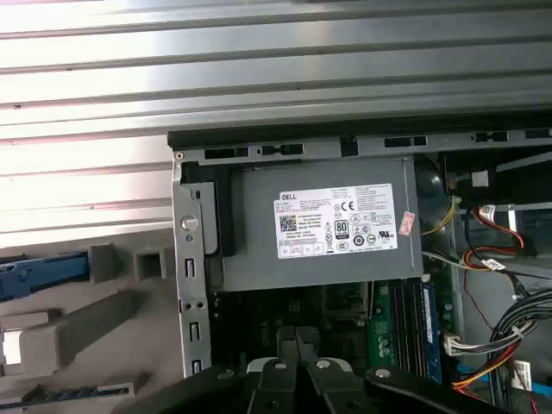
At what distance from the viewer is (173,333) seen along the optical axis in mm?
366

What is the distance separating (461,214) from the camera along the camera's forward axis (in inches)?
14.46

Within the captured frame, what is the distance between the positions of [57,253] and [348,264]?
12.59 inches

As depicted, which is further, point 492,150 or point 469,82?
point 469,82

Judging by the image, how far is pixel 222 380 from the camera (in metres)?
0.102

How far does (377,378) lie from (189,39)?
396mm

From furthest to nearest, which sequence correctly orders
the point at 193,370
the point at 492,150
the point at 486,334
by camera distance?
the point at 486,334
the point at 492,150
the point at 193,370

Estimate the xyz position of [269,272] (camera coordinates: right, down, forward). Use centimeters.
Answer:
(-0.3, 3.9, 21.8)

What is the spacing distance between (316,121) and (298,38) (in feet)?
0.321

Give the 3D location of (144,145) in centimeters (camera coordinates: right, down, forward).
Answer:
(-14.4, -7.3, 38.0)

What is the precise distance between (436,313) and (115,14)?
1.580 ft

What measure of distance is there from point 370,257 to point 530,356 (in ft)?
1.000

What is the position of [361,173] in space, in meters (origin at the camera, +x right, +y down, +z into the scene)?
(0.057, -0.024, 0.222)

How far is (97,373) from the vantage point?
0.361 metres

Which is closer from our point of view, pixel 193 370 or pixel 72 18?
pixel 193 370

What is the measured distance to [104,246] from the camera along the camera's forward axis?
1.167 ft

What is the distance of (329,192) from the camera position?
221 mm

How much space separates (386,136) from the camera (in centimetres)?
21.4

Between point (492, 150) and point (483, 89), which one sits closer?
point (492, 150)

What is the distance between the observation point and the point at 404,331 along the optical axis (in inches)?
13.81

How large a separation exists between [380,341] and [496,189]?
7.34 inches

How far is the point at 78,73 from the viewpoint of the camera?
1.255ft

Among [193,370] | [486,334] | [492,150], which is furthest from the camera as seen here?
[486,334]
